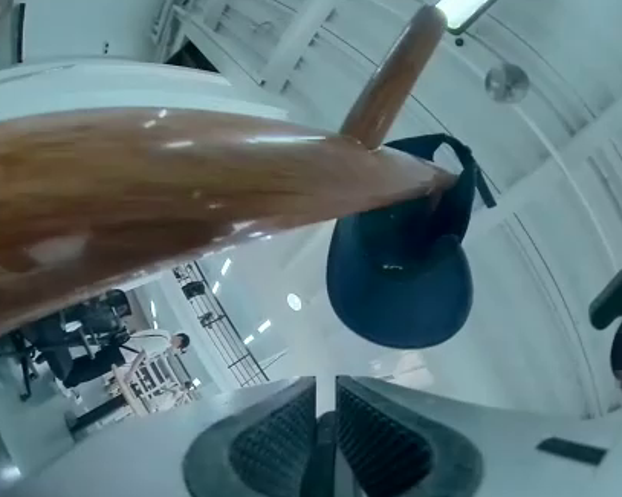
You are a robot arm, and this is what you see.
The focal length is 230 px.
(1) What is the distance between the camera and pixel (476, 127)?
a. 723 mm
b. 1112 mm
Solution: b
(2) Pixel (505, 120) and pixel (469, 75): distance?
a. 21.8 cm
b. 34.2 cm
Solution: b
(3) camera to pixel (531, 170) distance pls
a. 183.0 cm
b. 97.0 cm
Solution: b
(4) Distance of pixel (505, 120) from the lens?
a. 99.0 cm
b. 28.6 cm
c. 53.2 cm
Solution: a
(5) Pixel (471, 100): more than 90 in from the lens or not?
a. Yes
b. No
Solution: b
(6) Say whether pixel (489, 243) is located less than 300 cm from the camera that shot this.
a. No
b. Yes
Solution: b
